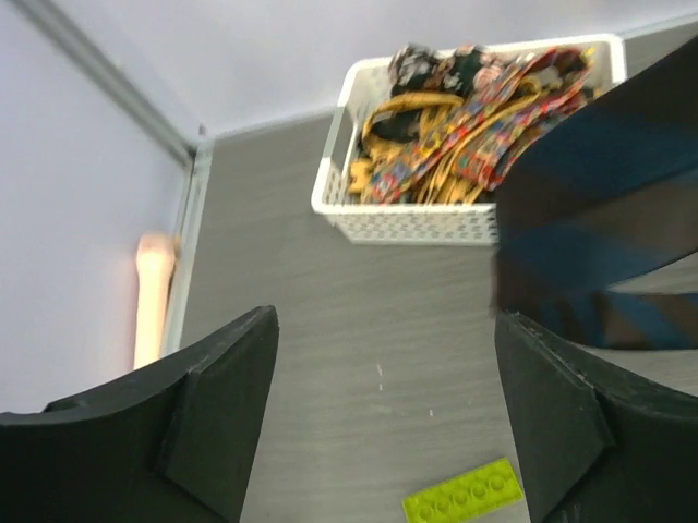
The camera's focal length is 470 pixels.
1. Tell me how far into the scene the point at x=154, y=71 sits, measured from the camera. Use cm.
The camera is 64.2 cm from the point at x=154, y=71.
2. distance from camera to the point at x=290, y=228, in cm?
It's roughly 59.0 cm from the lens.
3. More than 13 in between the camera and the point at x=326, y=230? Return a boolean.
true
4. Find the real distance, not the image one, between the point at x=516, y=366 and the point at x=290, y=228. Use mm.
Roughly 486 mm.
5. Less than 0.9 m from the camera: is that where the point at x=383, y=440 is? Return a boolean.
true
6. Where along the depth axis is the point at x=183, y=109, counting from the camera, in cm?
Roughly 69.8 cm from the viewpoint.
